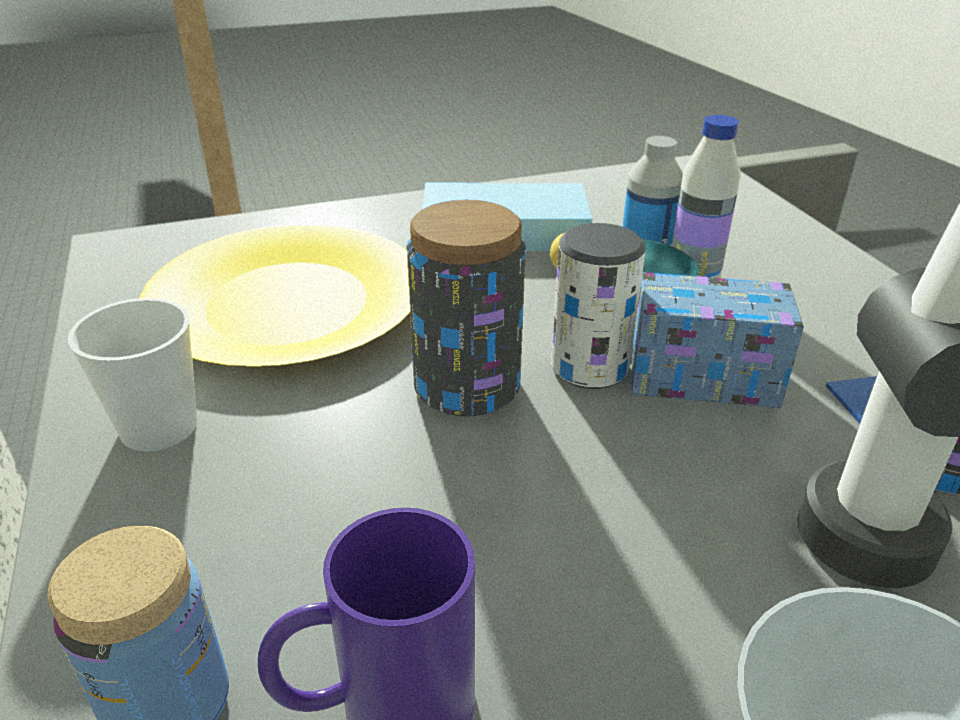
Which one is farther, camera-wise: the can at 596,304 or the bottle at 709,196?
bottle

Give me the depth of the box at 715,339. (Unit: centimetres)
61.7

Work out how far the surface at 490,381 is from the camera's viewpoint. (Unit: centimetres)
61.4

how far away is the cup at 145,380 from the camera in this shot
(Unit: centimetres)
55.7

How far is the surface at 102,543 from where the picture was taken? (Unit: centimetres)
38.7

The surface at 539,11 or the surface at 423,216: which one is nearer the camera?
surface at 423,216

which is deeper the surface at 5,492 or the surface at 484,386
surface at 5,492

